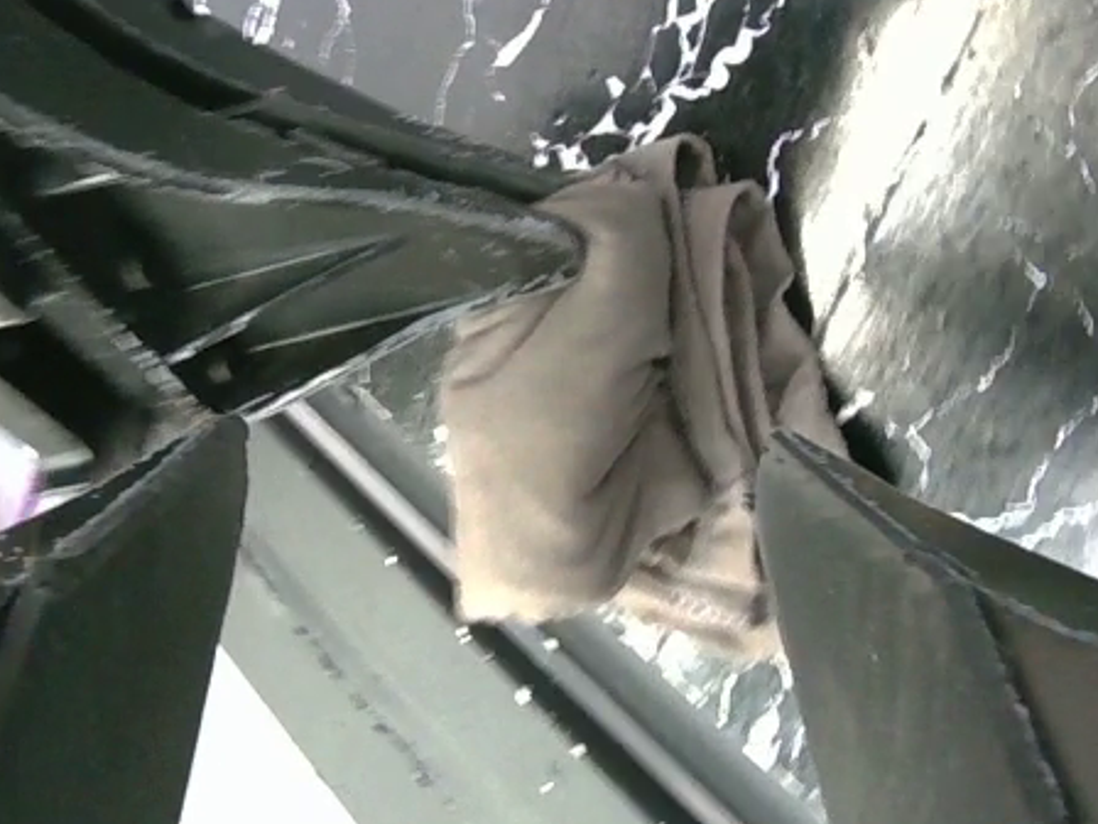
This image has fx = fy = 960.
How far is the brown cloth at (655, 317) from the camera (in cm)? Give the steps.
True size ≈ 9.6 cm
Edges: (615, 605), (681, 139)
Apparent size = √((681 − 615)² + (605 − 139)²) = 471 px
Depth = focal length × true size / apparent size = 960 × 9.6 / 471 = 19.6 cm
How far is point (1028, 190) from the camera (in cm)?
16.4
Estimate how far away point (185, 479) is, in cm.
12.2
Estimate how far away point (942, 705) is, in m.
0.086
